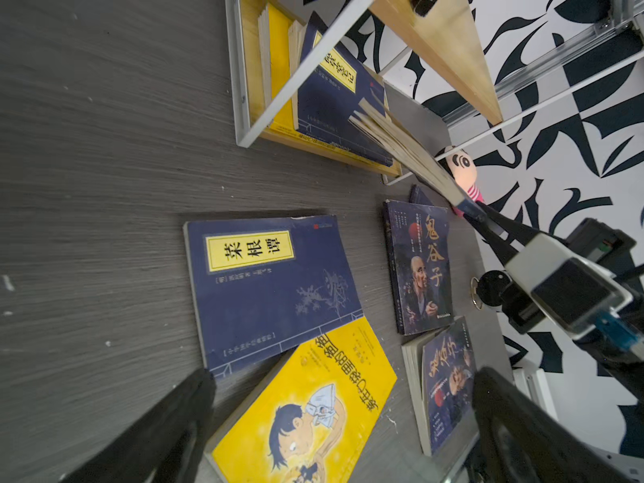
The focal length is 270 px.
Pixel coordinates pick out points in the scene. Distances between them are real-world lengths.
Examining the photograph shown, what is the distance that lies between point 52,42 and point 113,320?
21.5cm

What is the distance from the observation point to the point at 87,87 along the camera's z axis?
0.239m

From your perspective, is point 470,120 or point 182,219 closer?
point 182,219

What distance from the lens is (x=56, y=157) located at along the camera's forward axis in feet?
0.715

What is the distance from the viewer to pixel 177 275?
25.2 centimetres

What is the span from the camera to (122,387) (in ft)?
0.703

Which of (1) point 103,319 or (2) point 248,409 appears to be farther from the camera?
(2) point 248,409

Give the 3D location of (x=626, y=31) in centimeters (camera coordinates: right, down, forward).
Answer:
(70.1, -45.1, 55.0)

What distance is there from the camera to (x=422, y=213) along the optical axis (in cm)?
49.7

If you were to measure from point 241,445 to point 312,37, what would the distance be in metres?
0.396

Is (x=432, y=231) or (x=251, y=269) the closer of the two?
(x=251, y=269)

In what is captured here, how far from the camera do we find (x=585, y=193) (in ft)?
2.015

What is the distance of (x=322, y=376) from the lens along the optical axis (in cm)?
30.4

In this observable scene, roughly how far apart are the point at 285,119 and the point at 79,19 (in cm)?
18.8

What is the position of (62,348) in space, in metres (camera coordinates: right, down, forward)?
(-0.174, 0.067, 0.200)

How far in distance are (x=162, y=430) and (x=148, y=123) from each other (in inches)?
10.63

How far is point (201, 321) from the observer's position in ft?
0.800
